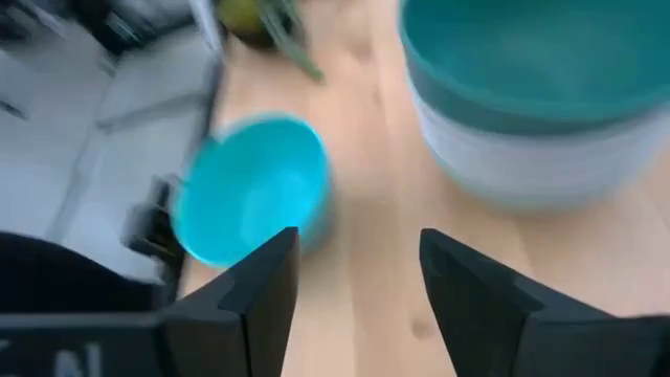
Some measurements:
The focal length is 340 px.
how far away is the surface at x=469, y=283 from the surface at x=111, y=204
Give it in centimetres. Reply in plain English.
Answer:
Straight-line distance, the surface at x=111, y=204 to the surface at x=469, y=283: 206.9 centimetres.
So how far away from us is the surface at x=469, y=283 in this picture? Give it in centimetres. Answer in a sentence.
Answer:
Seen from the camera, the surface at x=469, y=283 lies at a depth of 7.7 centimetres.
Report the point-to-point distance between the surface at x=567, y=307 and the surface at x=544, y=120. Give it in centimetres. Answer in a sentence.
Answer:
The real-world distance between the surface at x=567, y=307 and the surface at x=544, y=120 is approximately 11.2 centimetres.
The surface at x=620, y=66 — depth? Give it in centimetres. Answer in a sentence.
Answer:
From the lens, the surface at x=620, y=66 is about 19.5 centimetres away.
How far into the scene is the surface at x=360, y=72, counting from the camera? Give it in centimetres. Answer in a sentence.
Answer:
Along the camera's viewing axis, the surface at x=360, y=72 is 41.6 centimetres out.
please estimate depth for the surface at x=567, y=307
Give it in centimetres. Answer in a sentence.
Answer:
The surface at x=567, y=307 lies at roughly 6.0 centimetres from the camera.
